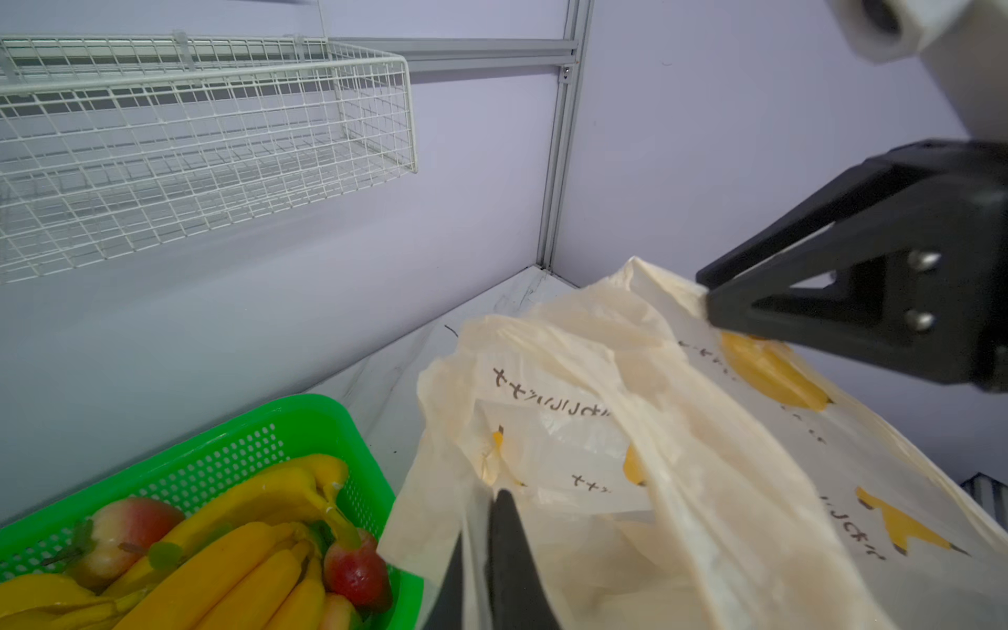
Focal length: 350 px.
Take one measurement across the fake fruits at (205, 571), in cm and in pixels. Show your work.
Actual size ~ 3.4 cm
Edge pixels: (193, 556), (225, 595)
Size in the image = sqrt((225 - 193)**2 + (595 - 556)**2) = 50 px
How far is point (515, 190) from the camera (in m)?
0.693
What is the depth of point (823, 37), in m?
0.419
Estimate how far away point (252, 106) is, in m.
0.347
